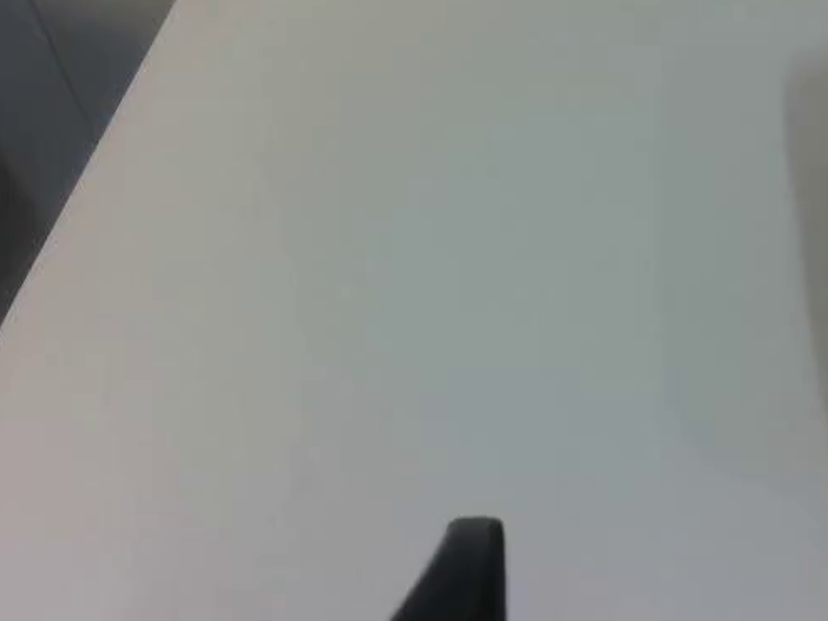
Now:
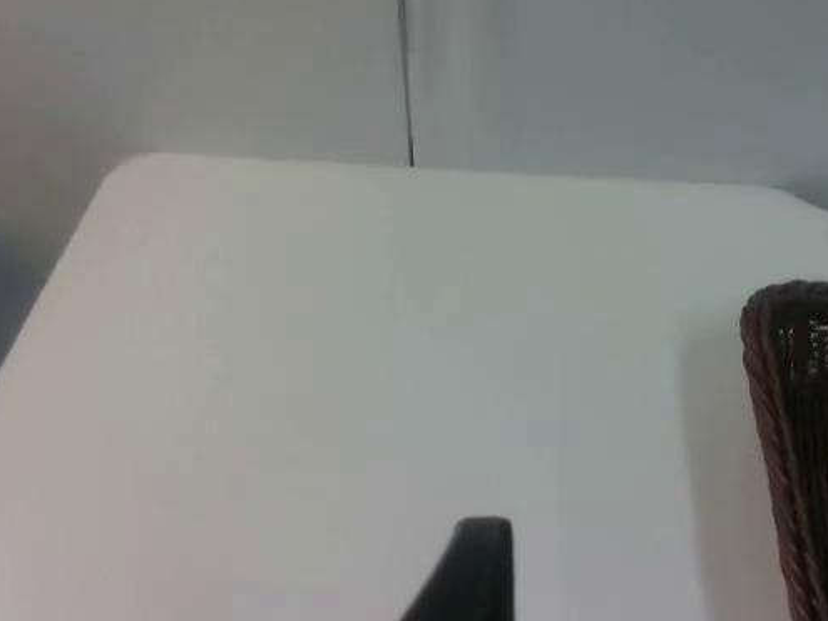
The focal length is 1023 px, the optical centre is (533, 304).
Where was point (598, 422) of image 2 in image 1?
[701, 142]
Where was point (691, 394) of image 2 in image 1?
[797, 117]
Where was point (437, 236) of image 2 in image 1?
out of view
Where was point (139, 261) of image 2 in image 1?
[245, 11]
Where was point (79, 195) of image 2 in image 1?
out of view
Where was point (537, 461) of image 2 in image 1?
[640, 175]
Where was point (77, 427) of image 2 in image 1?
[197, 148]
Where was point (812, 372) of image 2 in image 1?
out of view
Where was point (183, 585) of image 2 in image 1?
[304, 274]
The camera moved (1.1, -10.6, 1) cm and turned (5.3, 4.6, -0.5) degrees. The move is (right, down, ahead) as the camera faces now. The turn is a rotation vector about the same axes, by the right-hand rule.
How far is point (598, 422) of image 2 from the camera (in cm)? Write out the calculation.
Match in image 1: (701, 142)
Lens distortion: small
Corrected for the turn = (701, 142) rotated by (-5.3, -4.6, 0.5) degrees = (617, 240)
Disparity in y = 240 − 422 = -182 px
Pixels from centre = 240 − 304 = -64 px
Depth = (focal length × move down − pixels from centre × move ahead) ÷ disparity = (1023 × (-10.6) − (-64) × 1) ÷ (-182) = (-10843.8 − (-64)) ÷ (-182) = -10779.8 ÷ (-182) = 59.2 cm
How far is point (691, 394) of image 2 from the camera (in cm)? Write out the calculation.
Match in image 1: (797, 117)
Lens distortion: small
Corrected for the turn = (797, 117) rotated by (-5.3, -4.6, 0.5) degrees = (709, 218)
Disparity in y = 218 − 394 = -176 px
Pixels from centre = 218 − 304 = -86 px
Depth = (focal length × move down − pixels from centre × move ahead) ÷ disparity = (1023 × (-10.6) − (-86) × 1) ÷ (-176) = (-10843.8 − (-86)) ÷ (-176) = -10757.8 ÷ (-176) = 61.1 cm
